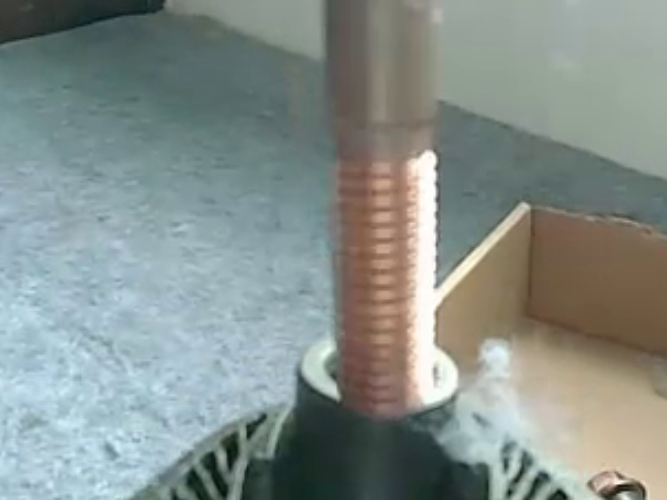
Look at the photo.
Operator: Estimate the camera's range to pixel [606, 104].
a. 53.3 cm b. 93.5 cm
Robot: a.
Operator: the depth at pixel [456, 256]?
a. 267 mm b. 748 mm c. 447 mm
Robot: c.
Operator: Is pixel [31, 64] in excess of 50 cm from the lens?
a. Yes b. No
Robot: a.
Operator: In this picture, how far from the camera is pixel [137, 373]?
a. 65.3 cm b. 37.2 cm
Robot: b.
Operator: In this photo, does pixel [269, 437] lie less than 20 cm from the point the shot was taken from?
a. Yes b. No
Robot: a.
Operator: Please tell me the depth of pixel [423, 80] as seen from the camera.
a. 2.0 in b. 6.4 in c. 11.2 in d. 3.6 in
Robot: d.
